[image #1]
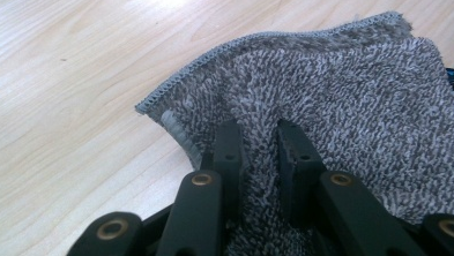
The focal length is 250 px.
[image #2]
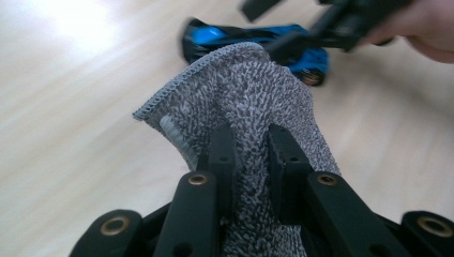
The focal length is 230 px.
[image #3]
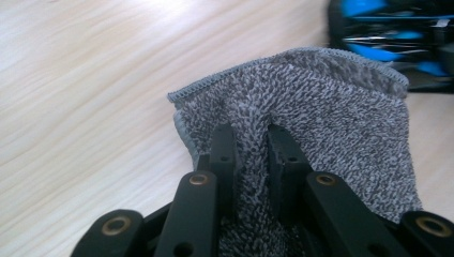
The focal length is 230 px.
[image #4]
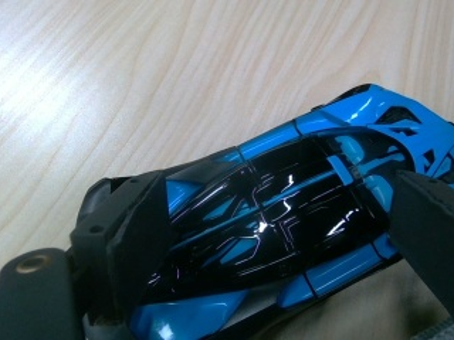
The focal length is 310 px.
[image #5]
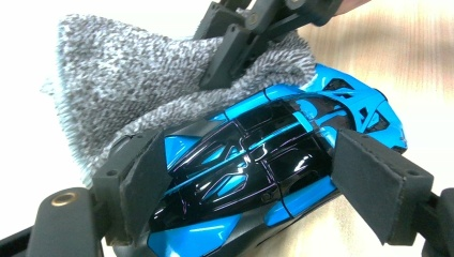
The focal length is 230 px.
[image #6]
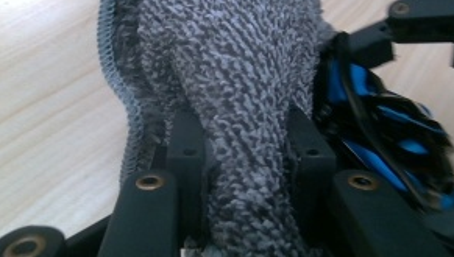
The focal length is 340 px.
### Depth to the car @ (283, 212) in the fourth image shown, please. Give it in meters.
around 0.101 m

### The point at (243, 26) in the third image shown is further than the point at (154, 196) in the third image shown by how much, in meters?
around 0.036 m

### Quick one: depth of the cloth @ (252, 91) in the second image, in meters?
around 0.109 m

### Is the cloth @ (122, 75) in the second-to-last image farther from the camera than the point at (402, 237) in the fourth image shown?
yes

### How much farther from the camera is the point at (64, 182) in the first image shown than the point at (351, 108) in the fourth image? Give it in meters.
0.043 m

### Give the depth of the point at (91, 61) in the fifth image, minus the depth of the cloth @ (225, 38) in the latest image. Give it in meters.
0.021 m

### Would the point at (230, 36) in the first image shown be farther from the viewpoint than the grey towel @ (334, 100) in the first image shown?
yes

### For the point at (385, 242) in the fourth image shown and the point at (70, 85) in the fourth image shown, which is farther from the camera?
the point at (70, 85) in the fourth image shown

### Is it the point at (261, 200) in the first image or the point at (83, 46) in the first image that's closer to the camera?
the point at (261, 200) in the first image

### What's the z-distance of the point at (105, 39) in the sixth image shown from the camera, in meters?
around 0.105 m

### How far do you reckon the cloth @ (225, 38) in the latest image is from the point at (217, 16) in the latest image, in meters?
around 0.007 m

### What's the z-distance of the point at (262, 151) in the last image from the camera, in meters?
around 0.082 m

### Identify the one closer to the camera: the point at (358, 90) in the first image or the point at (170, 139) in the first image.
the point at (358, 90) in the first image

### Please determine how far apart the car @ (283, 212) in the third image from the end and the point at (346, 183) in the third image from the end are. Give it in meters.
around 0.025 m

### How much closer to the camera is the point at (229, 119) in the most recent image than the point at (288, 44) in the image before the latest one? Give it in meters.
0.040 m

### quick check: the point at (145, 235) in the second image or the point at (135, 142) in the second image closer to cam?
the point at (145, 235) in the second image

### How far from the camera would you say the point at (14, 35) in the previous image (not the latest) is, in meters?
around 0.196 m

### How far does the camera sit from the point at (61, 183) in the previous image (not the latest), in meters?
around 0.130 m

